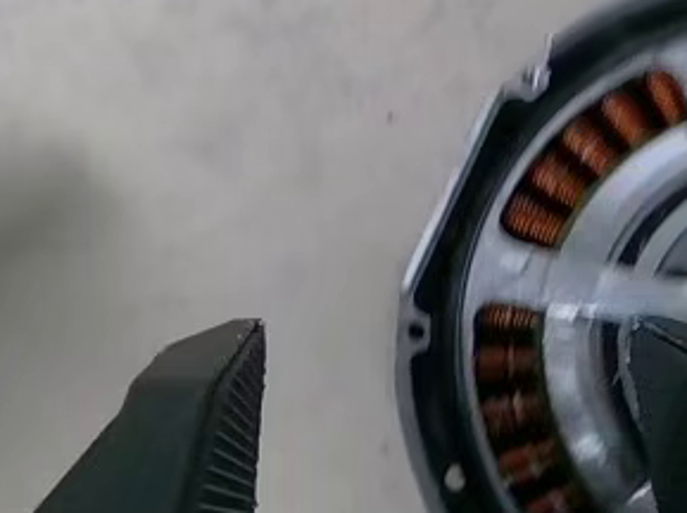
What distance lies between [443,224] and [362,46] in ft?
0.11

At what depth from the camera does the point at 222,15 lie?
15.2 cm

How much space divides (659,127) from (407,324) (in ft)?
0.14

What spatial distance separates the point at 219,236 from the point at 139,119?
0.02 meters

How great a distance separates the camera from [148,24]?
15.3 centimetres

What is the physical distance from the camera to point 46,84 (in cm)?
15.3

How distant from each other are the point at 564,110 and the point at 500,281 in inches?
0.93

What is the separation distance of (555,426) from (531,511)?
0.01 metres

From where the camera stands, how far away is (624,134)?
0.12m

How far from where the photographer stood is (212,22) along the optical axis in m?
0.15

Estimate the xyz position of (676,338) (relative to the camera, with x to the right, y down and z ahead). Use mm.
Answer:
(34, 8, 95)

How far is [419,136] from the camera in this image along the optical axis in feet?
0.47

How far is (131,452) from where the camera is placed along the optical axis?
0.07 meters

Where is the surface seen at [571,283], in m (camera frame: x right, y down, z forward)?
(0.029, 0.003, 0.120)

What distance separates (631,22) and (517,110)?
0.72 inches

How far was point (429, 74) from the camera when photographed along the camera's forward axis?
0.14 metres

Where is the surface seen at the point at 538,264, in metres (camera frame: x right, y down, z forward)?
(0.025, 0.001, 0.122)

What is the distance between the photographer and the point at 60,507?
0.07 meters
